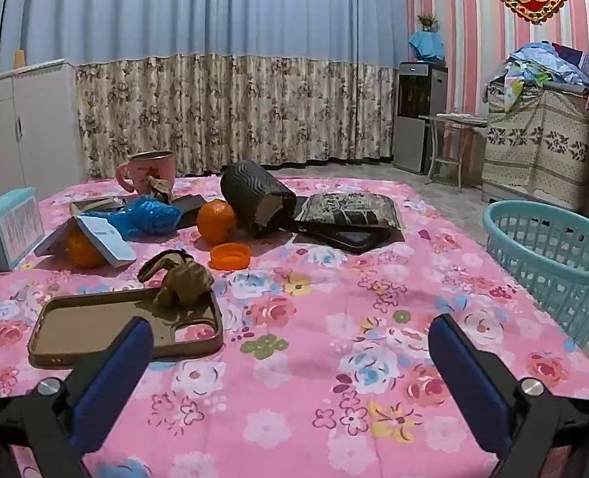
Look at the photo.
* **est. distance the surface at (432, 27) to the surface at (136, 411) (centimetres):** 342.3
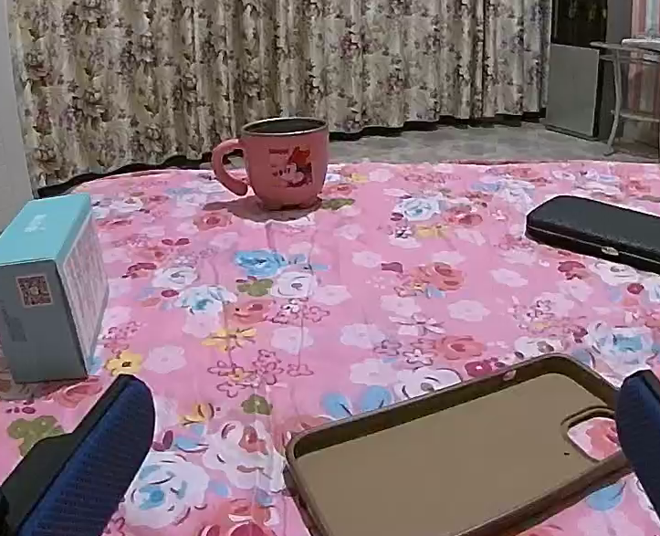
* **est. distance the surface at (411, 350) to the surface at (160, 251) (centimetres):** 23.3
